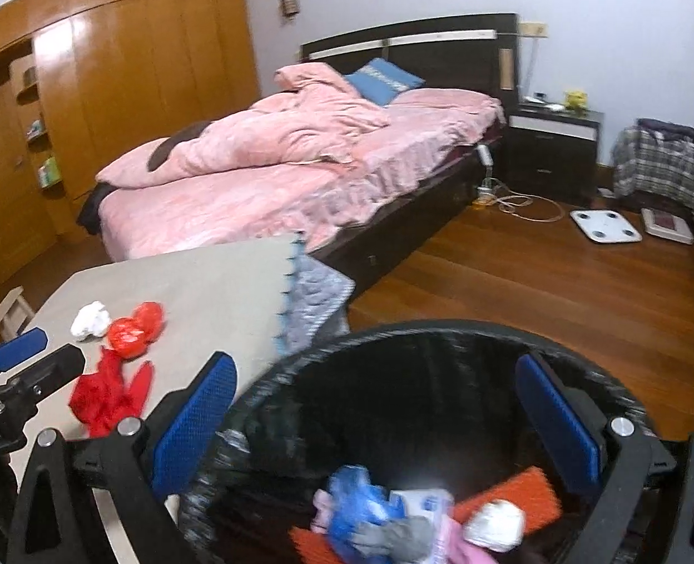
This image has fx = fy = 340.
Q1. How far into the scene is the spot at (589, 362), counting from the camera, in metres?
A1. Around 0.221 metres

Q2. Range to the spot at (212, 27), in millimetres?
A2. Around 2545 millimetres

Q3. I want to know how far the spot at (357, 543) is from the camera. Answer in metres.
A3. Around 0.225 metres

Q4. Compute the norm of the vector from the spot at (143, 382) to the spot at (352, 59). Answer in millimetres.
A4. Around 2656 millimetres

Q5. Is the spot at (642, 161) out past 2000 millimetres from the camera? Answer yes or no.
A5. No

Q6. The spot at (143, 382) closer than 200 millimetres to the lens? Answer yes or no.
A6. No

